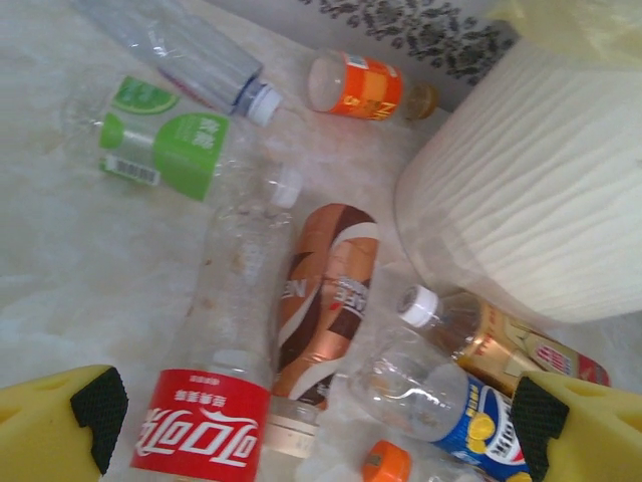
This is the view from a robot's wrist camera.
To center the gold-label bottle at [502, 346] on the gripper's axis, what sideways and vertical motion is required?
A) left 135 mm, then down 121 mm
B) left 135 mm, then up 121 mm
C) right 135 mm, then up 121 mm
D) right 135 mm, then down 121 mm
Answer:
D
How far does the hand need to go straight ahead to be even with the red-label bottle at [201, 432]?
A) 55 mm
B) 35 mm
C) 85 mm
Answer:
A
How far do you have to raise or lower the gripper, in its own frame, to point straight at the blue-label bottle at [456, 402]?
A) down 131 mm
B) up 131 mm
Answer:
A
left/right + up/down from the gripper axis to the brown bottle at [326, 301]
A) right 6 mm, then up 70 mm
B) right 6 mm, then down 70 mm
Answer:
B
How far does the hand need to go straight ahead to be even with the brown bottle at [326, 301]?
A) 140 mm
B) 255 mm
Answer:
A
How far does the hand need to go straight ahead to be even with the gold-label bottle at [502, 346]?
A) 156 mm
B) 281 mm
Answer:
A
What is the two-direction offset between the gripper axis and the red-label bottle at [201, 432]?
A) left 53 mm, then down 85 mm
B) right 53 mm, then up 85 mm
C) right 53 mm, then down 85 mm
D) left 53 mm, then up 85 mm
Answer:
A
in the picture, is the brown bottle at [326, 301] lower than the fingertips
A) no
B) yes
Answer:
A
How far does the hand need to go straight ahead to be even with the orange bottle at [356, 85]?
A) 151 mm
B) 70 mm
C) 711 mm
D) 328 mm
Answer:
D
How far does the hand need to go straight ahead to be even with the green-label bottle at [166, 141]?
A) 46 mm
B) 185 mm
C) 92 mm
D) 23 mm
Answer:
B
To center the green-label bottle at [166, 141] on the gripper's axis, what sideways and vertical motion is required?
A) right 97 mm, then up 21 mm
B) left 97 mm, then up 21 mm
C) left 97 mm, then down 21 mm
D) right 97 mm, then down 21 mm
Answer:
B
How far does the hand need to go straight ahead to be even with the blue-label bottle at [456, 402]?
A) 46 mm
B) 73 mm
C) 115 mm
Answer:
C
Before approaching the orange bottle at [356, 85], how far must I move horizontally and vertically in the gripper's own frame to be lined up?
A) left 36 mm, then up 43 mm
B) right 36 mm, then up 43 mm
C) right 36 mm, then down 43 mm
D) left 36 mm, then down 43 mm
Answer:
B
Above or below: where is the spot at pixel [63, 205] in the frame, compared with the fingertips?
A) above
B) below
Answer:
A
